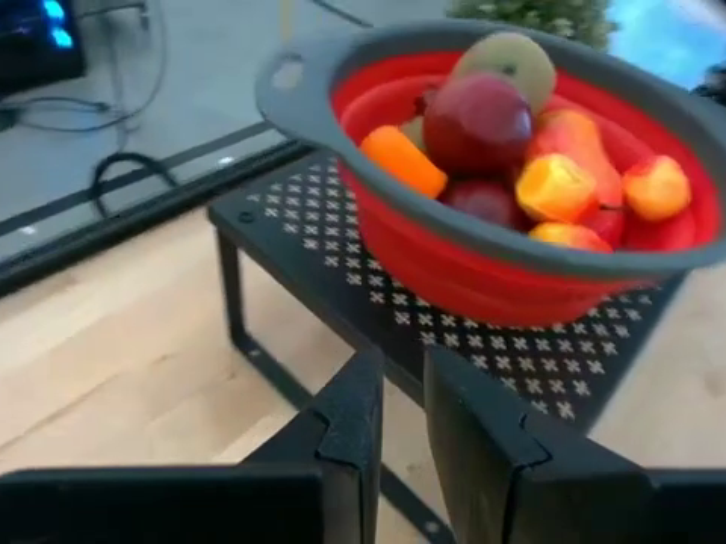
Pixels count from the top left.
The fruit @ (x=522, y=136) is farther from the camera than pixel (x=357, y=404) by 129 mm.
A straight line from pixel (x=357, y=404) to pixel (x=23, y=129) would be 2287 mm long.
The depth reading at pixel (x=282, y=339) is 375 mm.
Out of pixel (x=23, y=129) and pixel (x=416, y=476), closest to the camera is pixel (x=416, y=476).
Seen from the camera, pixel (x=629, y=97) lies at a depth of 268 mm.
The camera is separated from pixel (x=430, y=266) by 193 mm.
